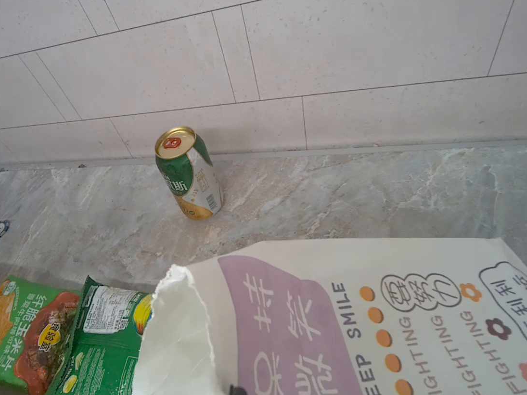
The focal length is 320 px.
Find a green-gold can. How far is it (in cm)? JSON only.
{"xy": [184, 160], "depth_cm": 38.6}
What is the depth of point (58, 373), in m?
0.36
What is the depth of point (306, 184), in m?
0.45
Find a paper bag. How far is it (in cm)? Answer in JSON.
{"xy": [418, 371], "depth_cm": 14.7}
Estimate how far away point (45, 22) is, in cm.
45.6
